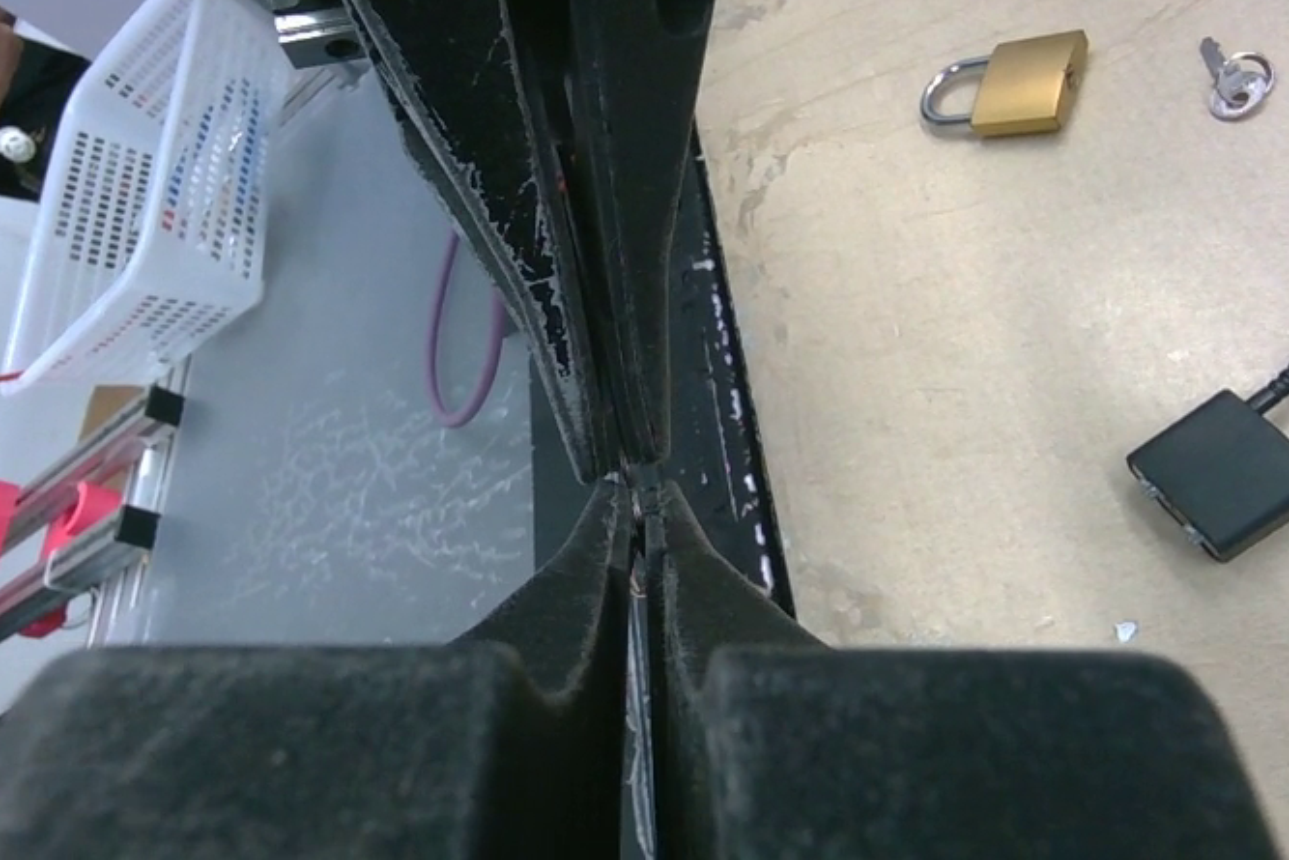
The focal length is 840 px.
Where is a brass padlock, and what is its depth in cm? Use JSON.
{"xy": [1032, 66], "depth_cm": 29.6}
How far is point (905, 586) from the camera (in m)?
0.270
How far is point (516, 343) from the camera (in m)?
0.437
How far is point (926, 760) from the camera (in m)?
0.032
